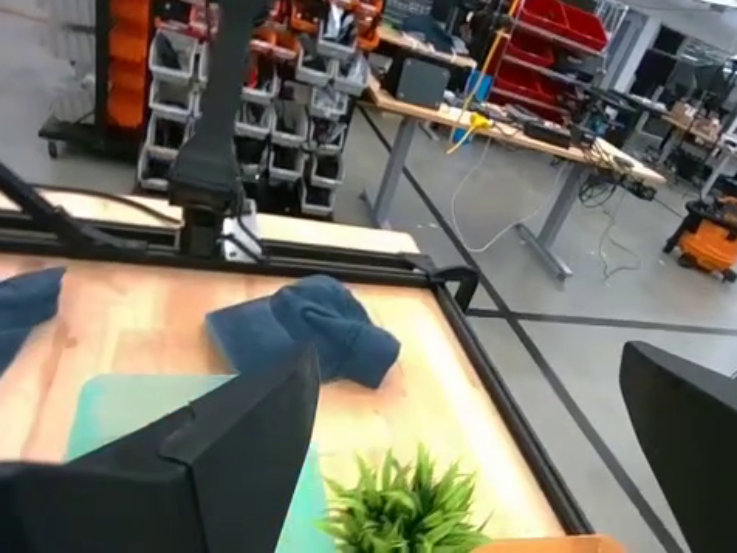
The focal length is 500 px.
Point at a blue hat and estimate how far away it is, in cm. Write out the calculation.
Position in the image: (311, 315)
Edge pixels: (208, 315), (394, 337)
Span in the image = √((394 − 208)² + (337 − 315)²) = 187 px
Actual span ≈ 22.0 cm
Depth = focal length × actual span / span in the image = 500 × 22.0 / 187 = 58.8 cm
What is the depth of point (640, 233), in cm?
430.4
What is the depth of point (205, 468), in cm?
6.2
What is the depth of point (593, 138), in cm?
292.0
